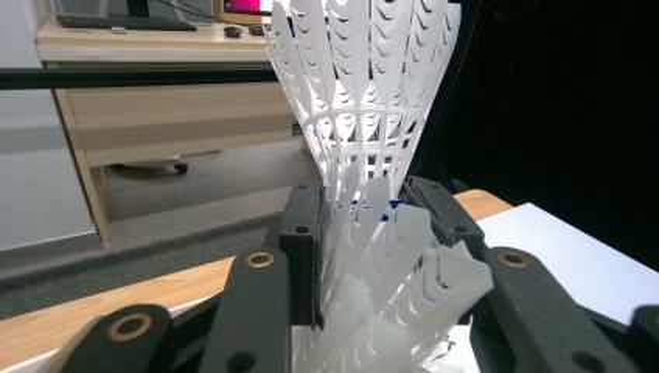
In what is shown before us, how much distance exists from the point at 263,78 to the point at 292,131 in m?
0.535

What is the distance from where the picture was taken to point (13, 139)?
0.972m

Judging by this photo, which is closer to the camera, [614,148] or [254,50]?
[614,148]

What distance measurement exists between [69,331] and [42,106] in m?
0.949

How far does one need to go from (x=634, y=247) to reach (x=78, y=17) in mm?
1937

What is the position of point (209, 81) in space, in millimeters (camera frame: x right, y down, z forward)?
(-326, -282, 905)

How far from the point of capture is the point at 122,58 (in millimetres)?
995

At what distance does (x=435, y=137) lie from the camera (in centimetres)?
146.6

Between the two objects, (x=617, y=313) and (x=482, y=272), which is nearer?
(x=482, y=272)

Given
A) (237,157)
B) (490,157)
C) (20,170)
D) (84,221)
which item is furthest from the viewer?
(237,157)

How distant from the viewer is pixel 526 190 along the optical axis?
51.36 inches

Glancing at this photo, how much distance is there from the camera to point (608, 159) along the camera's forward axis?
1.037 m

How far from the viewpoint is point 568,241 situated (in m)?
0.521

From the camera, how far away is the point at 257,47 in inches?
48.49

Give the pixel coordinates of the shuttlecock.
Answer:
(366,94)

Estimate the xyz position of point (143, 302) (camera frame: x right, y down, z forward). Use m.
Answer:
(-0.201, 0.125, 0.361)

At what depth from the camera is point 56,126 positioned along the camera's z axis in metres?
1.013

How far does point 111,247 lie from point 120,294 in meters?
1.060
